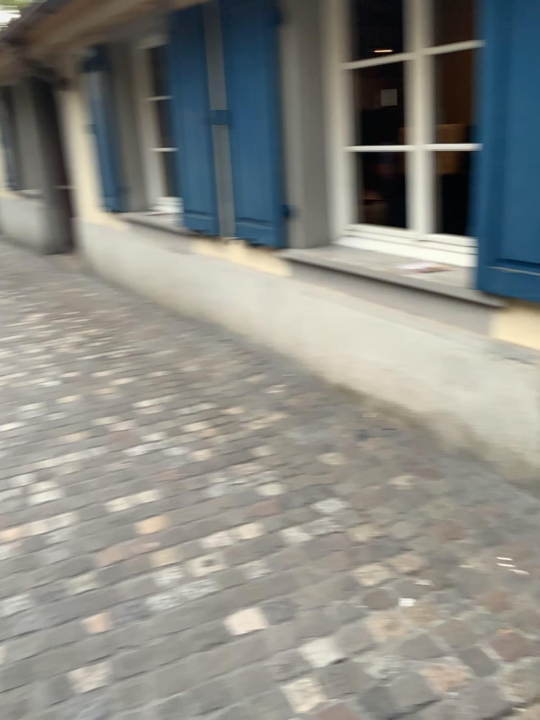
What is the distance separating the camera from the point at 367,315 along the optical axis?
3.07 meters

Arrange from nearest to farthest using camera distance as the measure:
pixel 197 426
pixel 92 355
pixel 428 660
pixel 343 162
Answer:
pixel 428 660, pixel 197 426, pixel 343 162, pixel 92 355

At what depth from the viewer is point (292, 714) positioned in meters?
1.70

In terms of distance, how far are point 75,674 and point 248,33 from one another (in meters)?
2.93

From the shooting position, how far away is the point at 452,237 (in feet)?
9.67

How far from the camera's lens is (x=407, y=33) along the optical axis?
2890 millimetres

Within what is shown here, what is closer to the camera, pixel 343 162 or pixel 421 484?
pixel 421 484

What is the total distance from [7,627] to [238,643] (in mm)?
670

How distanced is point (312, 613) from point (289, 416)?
133cm

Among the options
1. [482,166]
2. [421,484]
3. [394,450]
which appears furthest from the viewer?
[394,450]

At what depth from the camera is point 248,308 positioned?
4.07 m

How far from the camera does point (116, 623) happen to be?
2052mm

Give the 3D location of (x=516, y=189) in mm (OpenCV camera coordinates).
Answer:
(761, -526, 2197)

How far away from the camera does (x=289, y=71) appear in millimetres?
3323

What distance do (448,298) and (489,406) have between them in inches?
16.7

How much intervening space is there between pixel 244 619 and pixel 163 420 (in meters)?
1.48

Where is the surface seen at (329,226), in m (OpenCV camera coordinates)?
(0.30, -0.66, 3.54)

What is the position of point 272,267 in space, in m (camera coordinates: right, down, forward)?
(0.01, -0.47, 3.69)

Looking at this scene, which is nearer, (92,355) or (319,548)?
(319,548)

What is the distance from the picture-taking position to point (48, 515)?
8.63 ft

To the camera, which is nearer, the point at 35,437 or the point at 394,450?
the point at 394,450

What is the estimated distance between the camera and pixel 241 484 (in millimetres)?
2740

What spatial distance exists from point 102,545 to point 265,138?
2.10 m
